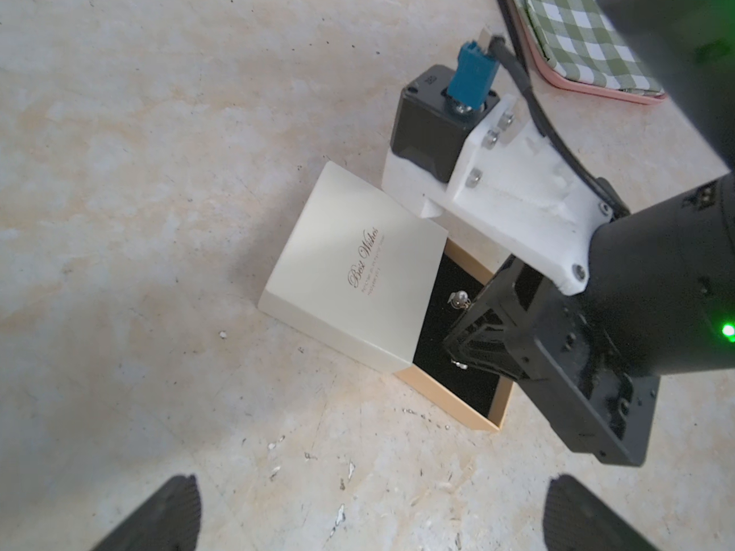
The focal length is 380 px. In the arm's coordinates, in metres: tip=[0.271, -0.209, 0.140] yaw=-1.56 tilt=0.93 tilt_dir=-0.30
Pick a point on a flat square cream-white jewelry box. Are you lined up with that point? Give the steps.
Flat square cream-white jewelry box: pixel (351, 275)
Where the gripper would land if it went straight down: (271, 464)
Error right in the picture ~ 0.030 m
Error up in the picture ~ 0.092 m
Picture right, in the arm's axes = (cos(yaw), sin(yaw)) = (cos(-1.56), sin(-1.56)) = (0.011, -1.000)
Picture up, in the arm's axes = (-sin(yaw), cos(yaw)) = (1.000, 0.011)
Move = error right * picture right + error up * picture up = 0.030 * (0.011, -1.000) + 0.092 * (1.000, 0.011) = (0.092, -0.029) m
Goal = tip + move = (0.271, -0.209) + (0.092, -0.029) = (0.363, -0.238) m
Distance to move = sqrt(0.092**2 + (-0.029)**2) = 0.096 m
Lined up (within 0.02 m)? 0.096 >= 0.02, so no
